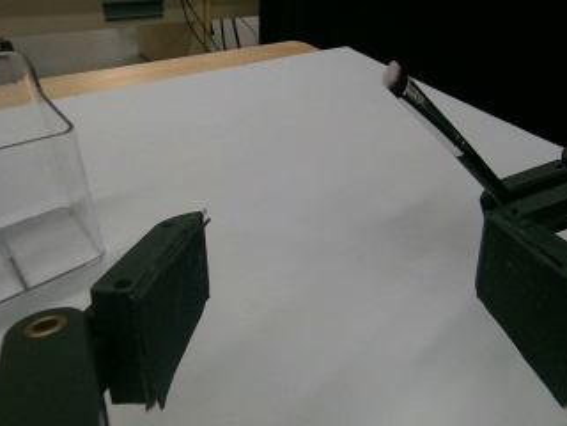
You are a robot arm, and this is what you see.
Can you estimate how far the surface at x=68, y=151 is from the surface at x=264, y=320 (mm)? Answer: 129mm.
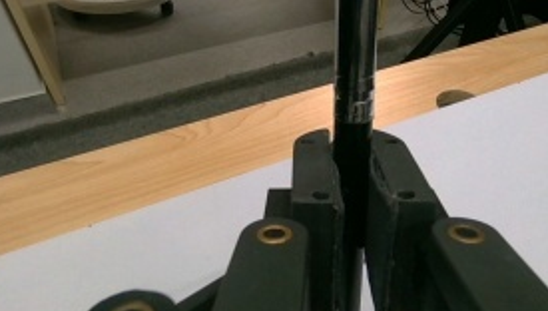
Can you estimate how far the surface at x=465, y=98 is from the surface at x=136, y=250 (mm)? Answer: 337mm.
